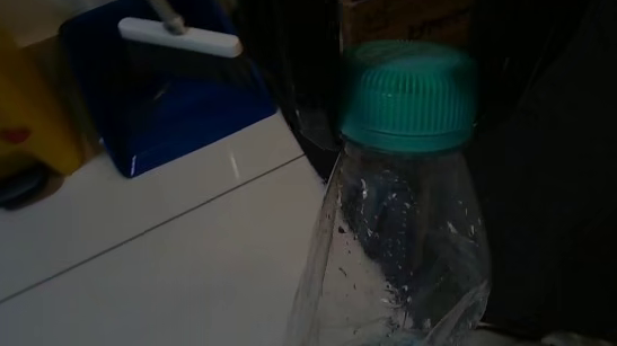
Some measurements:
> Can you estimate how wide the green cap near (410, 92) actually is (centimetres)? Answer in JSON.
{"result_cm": 2.5}
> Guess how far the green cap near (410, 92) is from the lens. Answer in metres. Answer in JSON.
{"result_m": 0.076}
